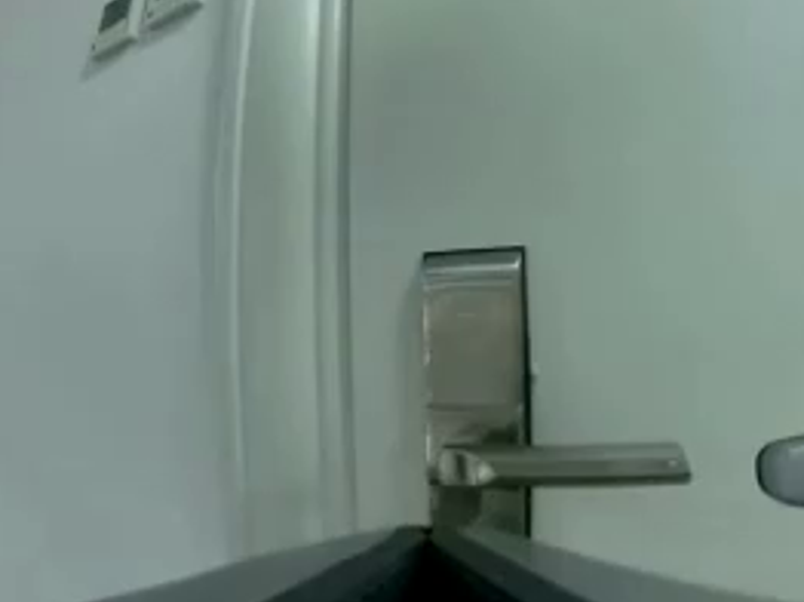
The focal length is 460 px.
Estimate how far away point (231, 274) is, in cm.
34.4
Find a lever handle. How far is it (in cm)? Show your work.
Pixel: (464, 462)
Endpoints: (430, 467), (688, 463)
Size in the image = √((688 - 430)² + (467 - 463)²) = 258 px
Real size ≈ 13.3 cm
Depth = focal length × real size / size in the image = 460 × 13.3 / 258 = 23.7 cm
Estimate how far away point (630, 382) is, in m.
0.27
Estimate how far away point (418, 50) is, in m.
0.32
